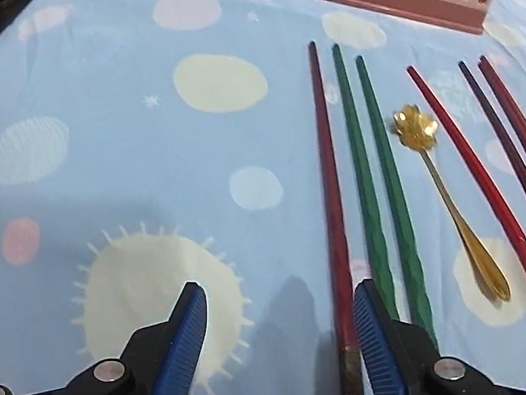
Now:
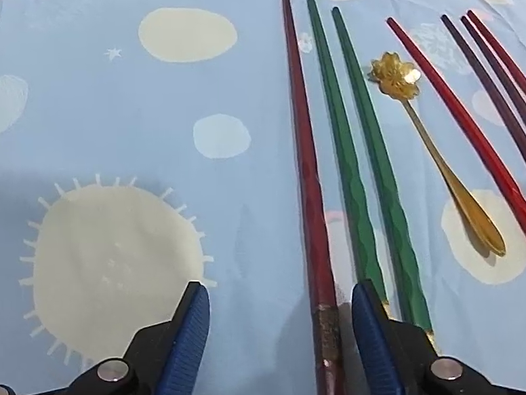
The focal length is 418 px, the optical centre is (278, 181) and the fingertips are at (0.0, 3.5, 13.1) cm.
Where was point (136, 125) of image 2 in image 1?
[176, 175]
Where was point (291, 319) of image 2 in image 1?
[320, 359]
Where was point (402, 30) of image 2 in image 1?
[422, 79]
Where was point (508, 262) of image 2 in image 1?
[513, 306]
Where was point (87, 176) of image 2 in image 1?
[132, 224]
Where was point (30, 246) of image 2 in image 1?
[81, 288]
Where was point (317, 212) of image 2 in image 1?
[343, 262]
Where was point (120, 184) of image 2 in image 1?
[164, 234]
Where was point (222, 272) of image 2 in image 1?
[259, 315]
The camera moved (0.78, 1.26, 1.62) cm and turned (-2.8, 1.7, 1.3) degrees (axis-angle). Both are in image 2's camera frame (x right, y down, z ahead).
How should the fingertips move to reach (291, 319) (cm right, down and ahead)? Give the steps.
Match in image 1: (320, 359)
Lens distortion: too large to triangulate
Depth: about 12.7 cm
Right of the camera: about 0.4 cm
Down from the camera: about 4.4 cm
From the fingertips = (right, down, depth) - fingertips = (0.4, 4.4, 12.7) - (0.0, 3.5, 13.1) = (0.4, 0.9, -0.4) cm
Would closing now pinch that exact spot? yes
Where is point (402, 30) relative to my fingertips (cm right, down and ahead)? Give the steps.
Match in image 1: (422, 79)
Lens distortion: too large to triangulate
Depth: about 24.5 cm
Right of the camera: about 7.9 cm
Down from the camera: about -9.6 cm
From the fingertips = (right, down, depth) - fingertips = (7.9, -9.6, 24.5) - (0.0, 3.5, 13.1) = (7.9, -13.1, 11.4) cm
Would closing now pinch that exact spot? no
